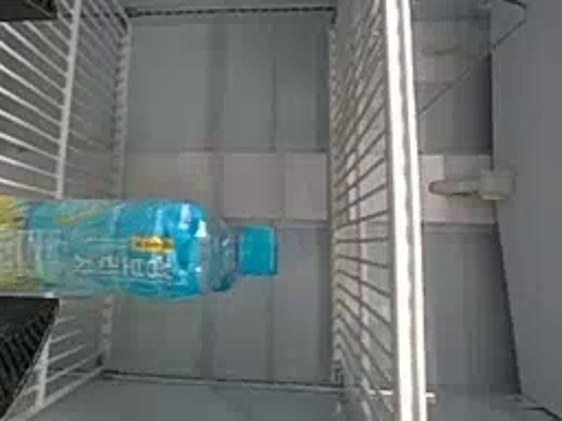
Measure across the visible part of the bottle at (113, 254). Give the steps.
True size ≈ 5.6 cm
Edge pixels: (113, 290), (114, 200)
Size in pixels = √((114 − 113)² + (290 − 200)²) = 90 px
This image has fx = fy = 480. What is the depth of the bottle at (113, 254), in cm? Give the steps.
Distance = focal length × true size ÷ size in pixels = 480 × 5.6 ÷ 90 = 29.9 cm
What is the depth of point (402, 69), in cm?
26.8
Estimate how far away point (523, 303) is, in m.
0.503
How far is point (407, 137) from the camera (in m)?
0.260
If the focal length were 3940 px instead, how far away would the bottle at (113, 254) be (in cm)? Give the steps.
Distance = focal length × true size ÷ size in pixels = 3940 × 5.6 ÷ 90 = 245.2 cm
